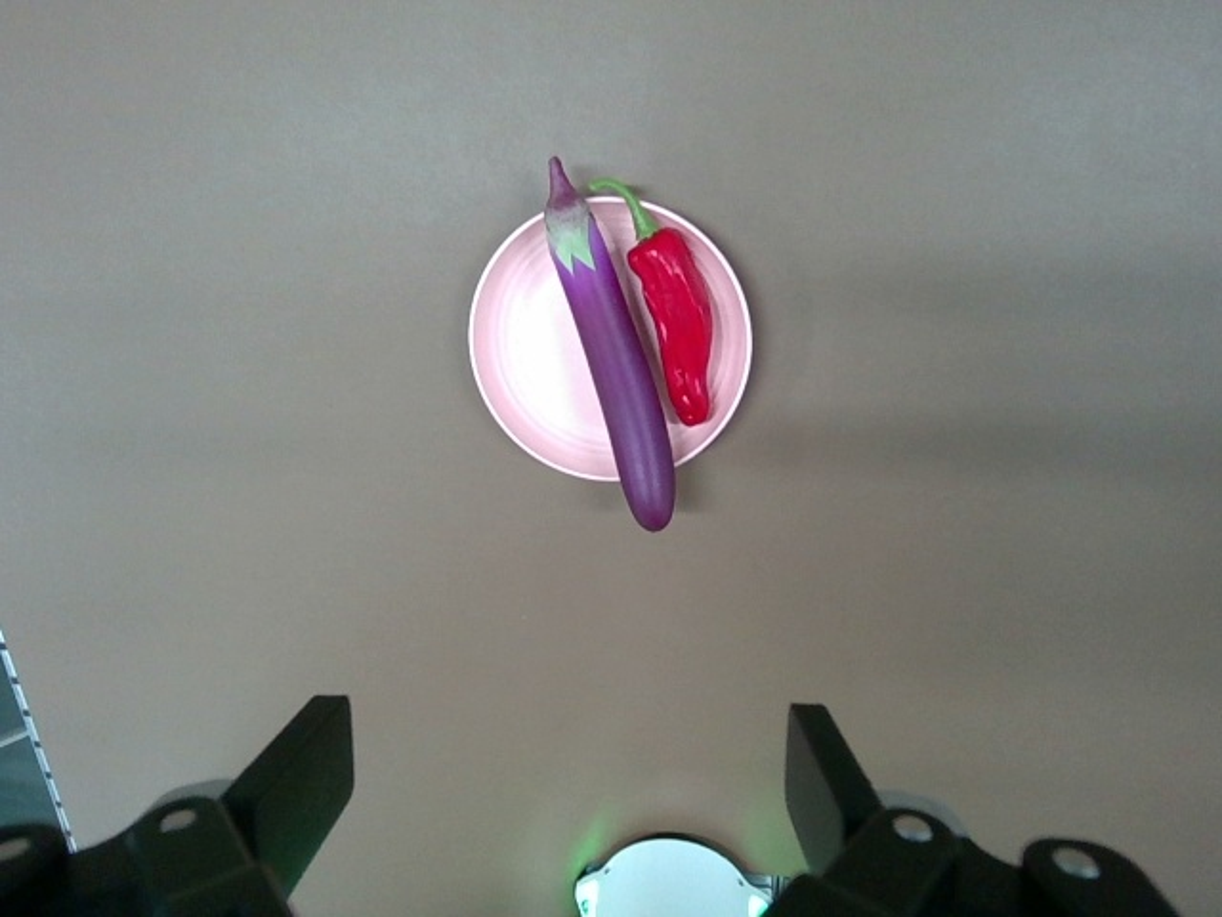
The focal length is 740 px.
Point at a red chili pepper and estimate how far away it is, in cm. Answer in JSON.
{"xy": [659, 258], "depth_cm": 47.0}
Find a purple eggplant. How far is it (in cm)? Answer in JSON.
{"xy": [604, 323], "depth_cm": 47.4}
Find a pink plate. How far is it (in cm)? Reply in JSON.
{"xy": [527, 362], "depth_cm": 53.8}
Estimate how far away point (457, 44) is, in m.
0.484
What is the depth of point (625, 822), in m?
0.682
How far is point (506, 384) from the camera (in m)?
0.541
